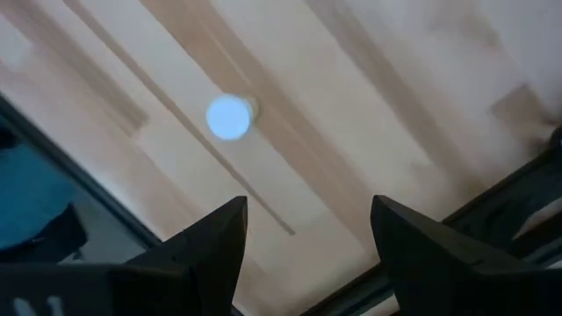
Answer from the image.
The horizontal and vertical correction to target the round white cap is 44 mm left and 22 mm up.
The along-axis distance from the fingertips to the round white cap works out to 82 mm.
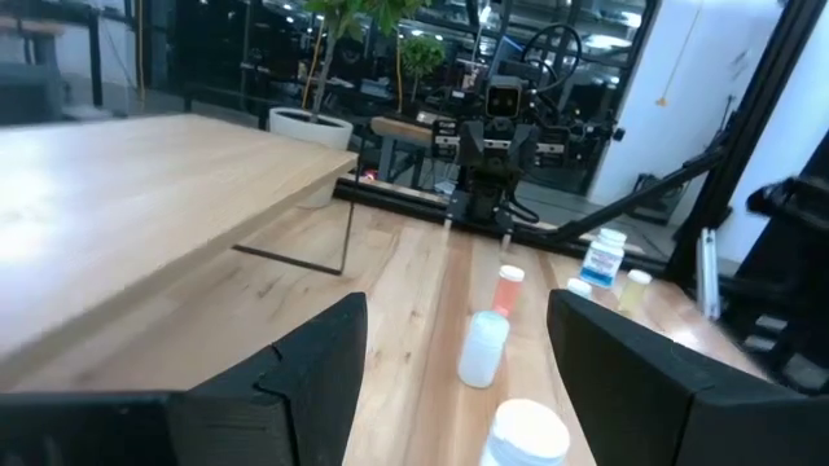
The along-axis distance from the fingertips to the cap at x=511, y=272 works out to 330 mm.
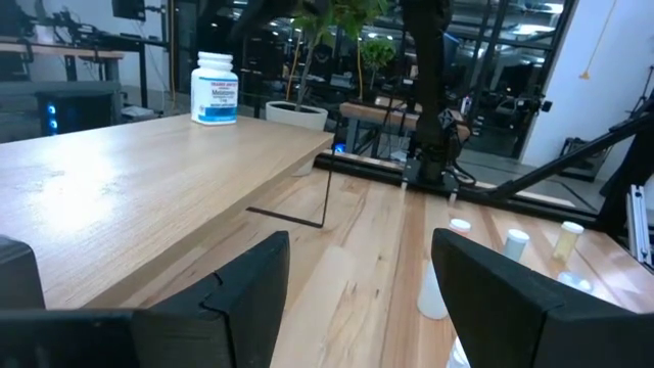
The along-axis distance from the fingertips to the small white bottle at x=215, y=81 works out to 312 mm.
